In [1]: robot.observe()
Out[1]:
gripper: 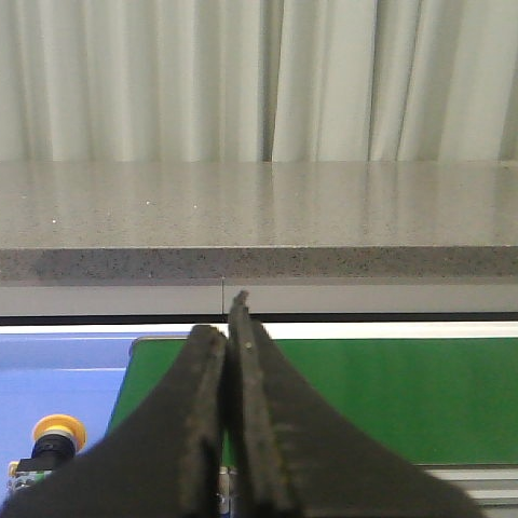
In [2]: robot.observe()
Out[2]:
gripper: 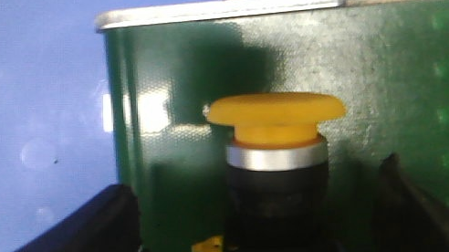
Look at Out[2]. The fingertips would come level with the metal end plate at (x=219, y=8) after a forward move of 3.6 centimeters.
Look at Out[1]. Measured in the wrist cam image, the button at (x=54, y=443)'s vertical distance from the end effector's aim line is 19.3 centimeters down.
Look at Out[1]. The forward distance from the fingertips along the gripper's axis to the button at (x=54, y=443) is 20.4 centimeters.
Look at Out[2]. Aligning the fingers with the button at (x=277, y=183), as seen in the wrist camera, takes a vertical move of 1.7 centimeters up.
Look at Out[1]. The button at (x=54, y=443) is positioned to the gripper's left.
